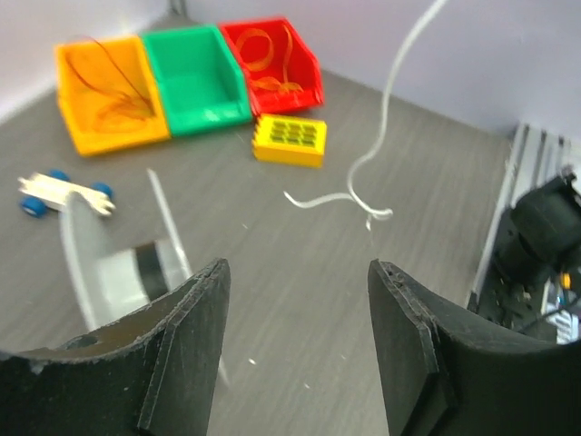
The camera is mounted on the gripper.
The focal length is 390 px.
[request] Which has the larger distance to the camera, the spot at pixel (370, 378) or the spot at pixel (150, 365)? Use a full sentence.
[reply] Of the two, the spot at pixel (370, 378) and the spot at pixel (150, 365), the farther is the spot at pixel (370, 378).
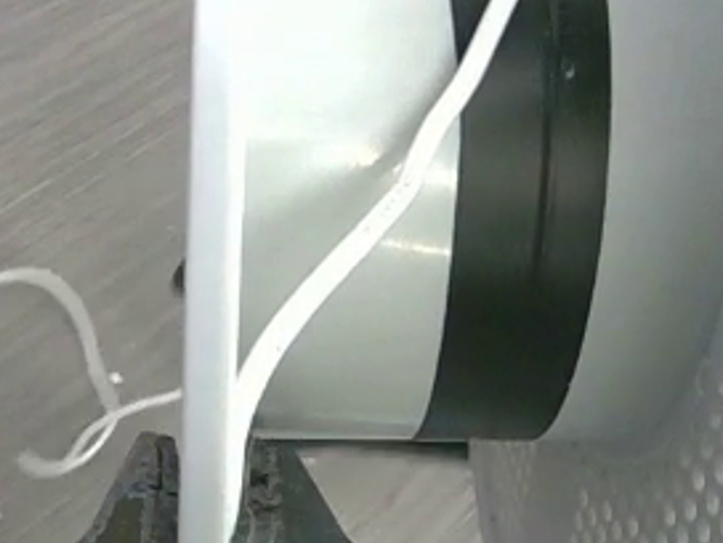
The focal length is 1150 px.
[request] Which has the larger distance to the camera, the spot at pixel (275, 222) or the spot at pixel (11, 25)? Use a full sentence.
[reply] Of the two, the spot at pixel (275, 222) and the spot at pixel (11, 25), the farther is the spot at pixel (11, 25).
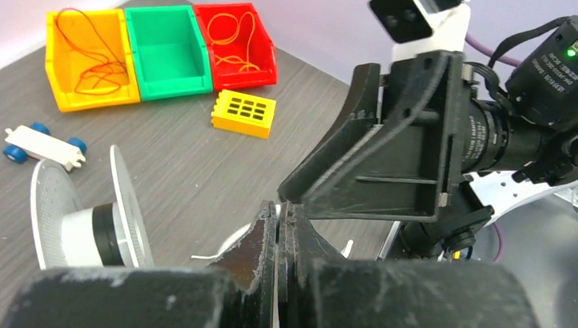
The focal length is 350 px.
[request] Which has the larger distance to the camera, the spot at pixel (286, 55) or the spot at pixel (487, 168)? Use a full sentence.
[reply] Of the two, the spot at pixel (286, 55) and the spot at pixel (487, 168), the farther is the spot at pixel (286, 55).
